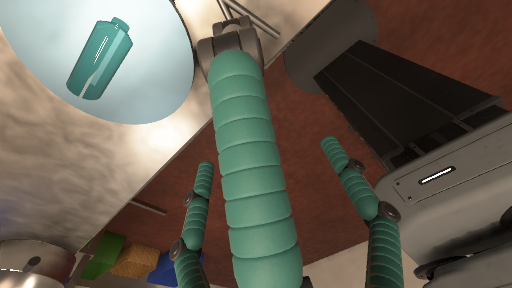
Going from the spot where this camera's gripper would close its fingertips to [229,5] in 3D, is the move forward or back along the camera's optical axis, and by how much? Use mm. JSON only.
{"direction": "forward", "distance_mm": 103}

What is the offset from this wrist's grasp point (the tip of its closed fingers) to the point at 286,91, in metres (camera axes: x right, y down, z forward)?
(0.200, -0.332, 1.124)

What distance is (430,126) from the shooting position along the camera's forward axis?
481 mm

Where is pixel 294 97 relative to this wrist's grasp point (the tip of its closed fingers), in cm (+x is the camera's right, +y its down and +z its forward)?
(26.0, -30.0, 115.6)

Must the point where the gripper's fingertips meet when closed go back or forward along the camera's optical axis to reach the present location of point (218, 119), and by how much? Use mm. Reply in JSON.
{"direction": "back", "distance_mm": 126}

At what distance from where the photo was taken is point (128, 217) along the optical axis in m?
2.04

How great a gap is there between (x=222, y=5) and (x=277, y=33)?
0.293ft

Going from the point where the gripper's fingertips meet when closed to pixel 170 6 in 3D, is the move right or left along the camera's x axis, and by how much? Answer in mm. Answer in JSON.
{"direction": "left", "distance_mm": 121}

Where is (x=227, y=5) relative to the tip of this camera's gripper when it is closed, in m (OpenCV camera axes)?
(-0.043, -0.180, 0.103)

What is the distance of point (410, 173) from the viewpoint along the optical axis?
270mm

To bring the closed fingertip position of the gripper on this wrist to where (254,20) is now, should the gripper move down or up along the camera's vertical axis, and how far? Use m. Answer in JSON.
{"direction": "up", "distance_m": 0.167}

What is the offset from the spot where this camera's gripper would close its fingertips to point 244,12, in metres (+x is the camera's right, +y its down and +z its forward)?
(-0.019, -0.174, 0.109)

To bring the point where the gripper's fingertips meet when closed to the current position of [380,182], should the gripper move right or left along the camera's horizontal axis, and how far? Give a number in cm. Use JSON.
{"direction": "right", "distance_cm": 18.7}

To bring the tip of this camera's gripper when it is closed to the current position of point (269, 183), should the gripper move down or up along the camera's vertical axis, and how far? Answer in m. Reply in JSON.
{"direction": "down", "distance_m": 0.026}

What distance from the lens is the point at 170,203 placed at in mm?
1950

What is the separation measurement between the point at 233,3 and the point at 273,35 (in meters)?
0.07

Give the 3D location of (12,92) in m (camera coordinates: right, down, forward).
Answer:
(-0.426, -0.090, 0.341)

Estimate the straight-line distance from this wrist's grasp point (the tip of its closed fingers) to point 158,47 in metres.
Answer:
0.24

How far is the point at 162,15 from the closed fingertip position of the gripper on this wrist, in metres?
0.24
